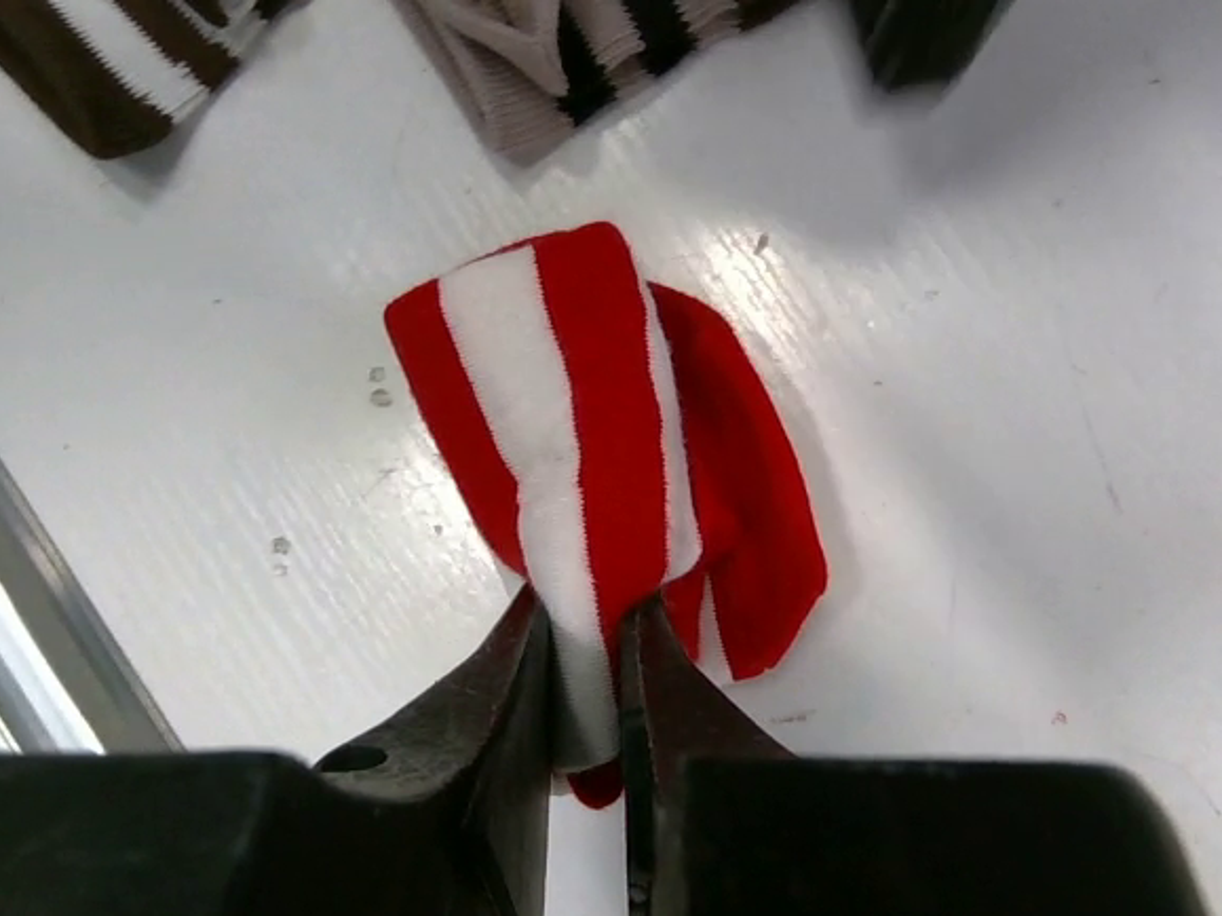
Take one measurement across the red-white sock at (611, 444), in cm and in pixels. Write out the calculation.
True size: about 7.9 cm
Edge pixels: (532, 241), (695, 658)
Size in pixels = sqrt((695 - 532)^2 + (658 - 241)^2) = 448 px
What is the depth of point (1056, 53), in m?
0.155
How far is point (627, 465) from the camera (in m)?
0.126
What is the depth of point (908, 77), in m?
0.113
